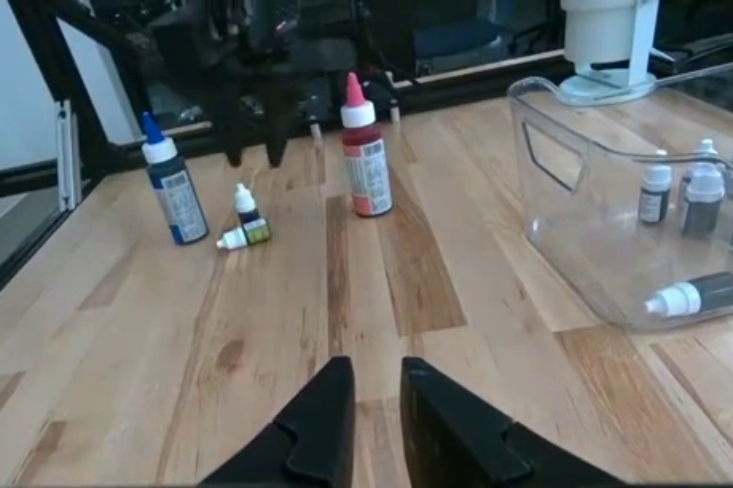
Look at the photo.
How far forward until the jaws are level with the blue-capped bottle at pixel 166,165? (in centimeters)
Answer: approx. 36.8 cm
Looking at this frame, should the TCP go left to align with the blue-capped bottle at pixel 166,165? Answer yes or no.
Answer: yes
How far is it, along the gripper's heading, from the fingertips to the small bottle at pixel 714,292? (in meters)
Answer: approx. 0.162 m
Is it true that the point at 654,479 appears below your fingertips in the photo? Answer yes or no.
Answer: yes
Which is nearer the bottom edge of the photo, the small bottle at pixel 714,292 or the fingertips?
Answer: the fingertips
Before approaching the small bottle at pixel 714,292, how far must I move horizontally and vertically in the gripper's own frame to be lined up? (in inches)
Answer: 7.8 in to the right; 1.7 in down
